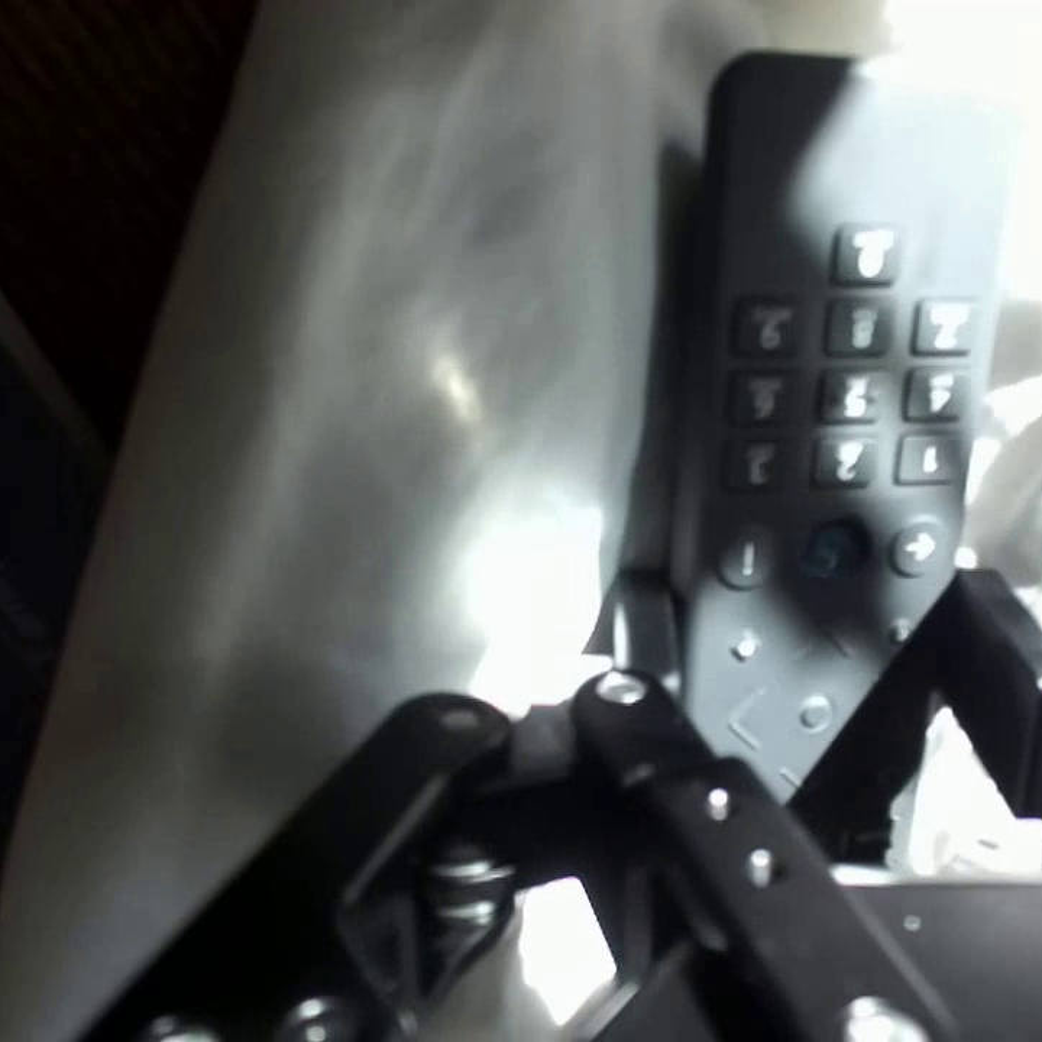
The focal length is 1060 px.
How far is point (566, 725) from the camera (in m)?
0.12
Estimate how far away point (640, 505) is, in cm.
15.5
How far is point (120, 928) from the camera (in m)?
0.14
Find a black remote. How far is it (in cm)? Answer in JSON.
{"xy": [854, 164], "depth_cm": 13.7}
